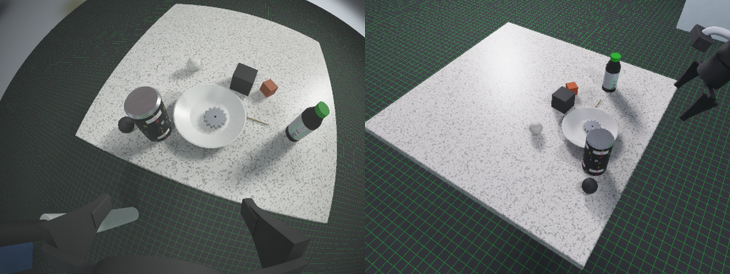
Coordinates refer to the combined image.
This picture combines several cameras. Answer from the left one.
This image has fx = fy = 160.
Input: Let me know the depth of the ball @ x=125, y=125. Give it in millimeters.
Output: Around 339 millimeters.
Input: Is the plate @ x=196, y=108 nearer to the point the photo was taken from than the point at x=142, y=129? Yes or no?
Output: no
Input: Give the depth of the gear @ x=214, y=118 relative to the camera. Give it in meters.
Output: Depth: 0.345 meters.
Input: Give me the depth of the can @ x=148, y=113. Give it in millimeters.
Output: Roughly 243 millimeters.
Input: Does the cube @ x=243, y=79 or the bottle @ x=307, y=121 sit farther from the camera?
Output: The cube, by depth.
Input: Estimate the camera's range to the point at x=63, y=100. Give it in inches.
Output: I'd estimate 52.2 inches.
